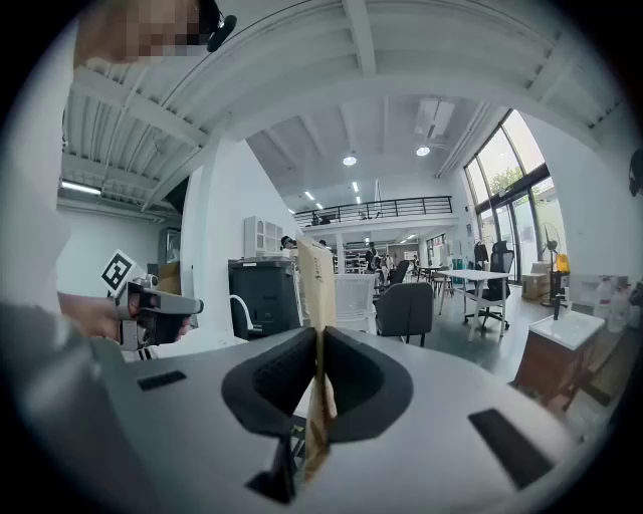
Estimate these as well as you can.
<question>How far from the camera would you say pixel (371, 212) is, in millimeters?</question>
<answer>The camera is 5854 mm from pixel (371, 212).</answer>
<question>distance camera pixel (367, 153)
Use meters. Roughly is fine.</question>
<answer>Roughly 5.09 m from the viewpoint.</answer>
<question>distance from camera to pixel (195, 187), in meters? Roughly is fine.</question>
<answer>The camera is 1.60 m from pixel (195, 187).</answer>
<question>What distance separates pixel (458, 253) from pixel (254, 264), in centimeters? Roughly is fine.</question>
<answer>Close to 626 cm.</answer>
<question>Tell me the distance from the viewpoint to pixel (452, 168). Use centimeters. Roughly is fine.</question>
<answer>The camera is 415 cm from pixel (452, 168).</answer>
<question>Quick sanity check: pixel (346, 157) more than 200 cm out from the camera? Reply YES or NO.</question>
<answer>YES.</answer>
